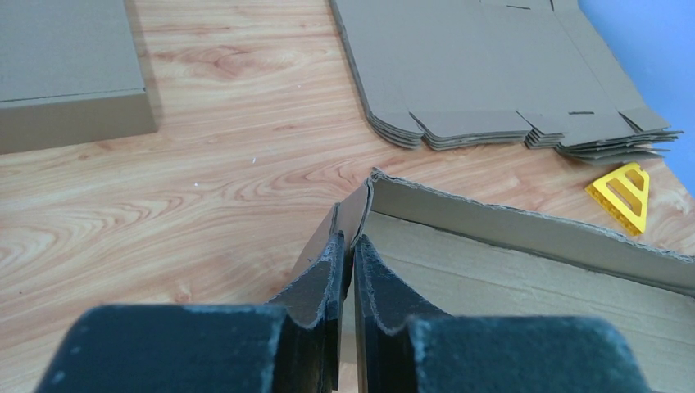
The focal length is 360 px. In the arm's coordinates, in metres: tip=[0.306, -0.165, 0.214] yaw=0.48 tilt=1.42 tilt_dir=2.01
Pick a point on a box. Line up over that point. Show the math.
Box: pixel (73, 96)
Where the gripper would land: (290, 325)
Offset right in the image: about -0.204 m
Offset up in the image: about 0.158 m
Image right, in the arm's axes = (cos(yaw), sin(yaw)) = (cos(0.48), sin(0.48)) = (0.887, 0.462)
Image up, in the arm's axes = (-sin(yaw), cos(yaw)) = (-0.462, 0.887)
Move = offset right * image right + offset up * image up = -0.204 * (0.887, 0.462) + 0.158 * (-0.462, 0.887) = (-0.254, 0.046) m
Goal = tip + move = (0.306, -0.165) + (-0.254, 0.046) = (0.052, -0.119) m
Length of the move = sqrt((-0.254)^2 + 0.046^2) = 0.258 m
Lined up before moving (within 0.02 m)? 0.258 >= 0.02, so no
